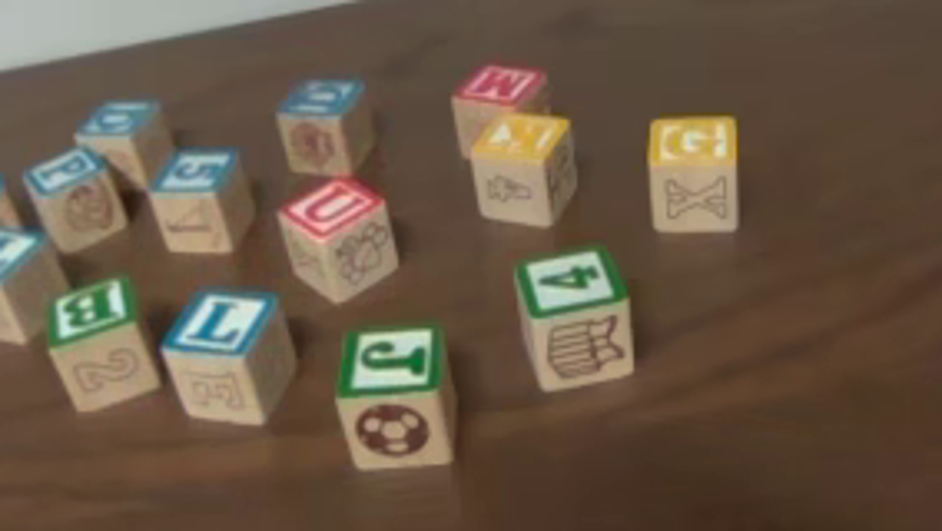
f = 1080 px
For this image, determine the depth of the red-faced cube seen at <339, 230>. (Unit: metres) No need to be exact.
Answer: 0.38
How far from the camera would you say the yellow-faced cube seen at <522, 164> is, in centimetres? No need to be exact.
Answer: 40
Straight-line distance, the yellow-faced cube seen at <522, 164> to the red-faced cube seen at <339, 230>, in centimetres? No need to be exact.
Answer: 7
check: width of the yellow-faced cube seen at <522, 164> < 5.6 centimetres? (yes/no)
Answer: Yes
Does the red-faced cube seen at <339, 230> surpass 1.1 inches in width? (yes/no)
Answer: Yes
